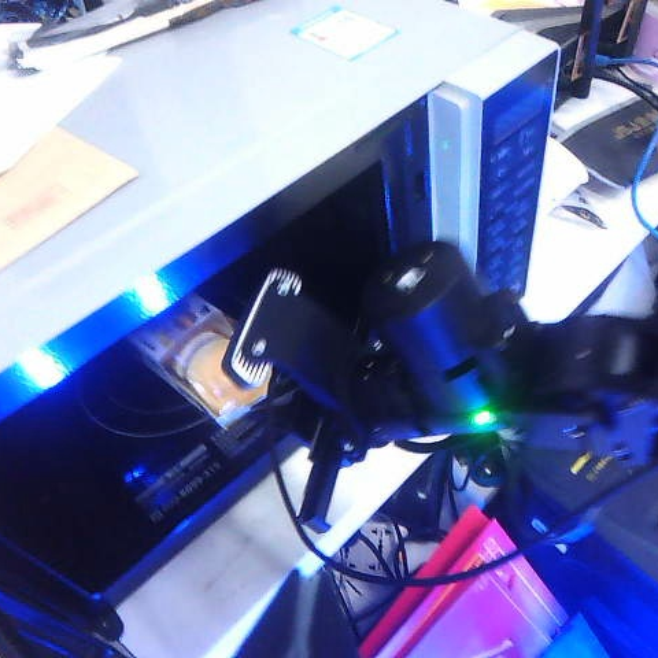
Input: Where along the depth axis is the box at pixel (x=200, y=362), counting from the camera in inches?
Output: Approx. 18.4 inches.
Input: Determine whether the box at pixel (x=200, y=362) is positioned to the right of the gripper in the frame. Yes or no?
Output: No.
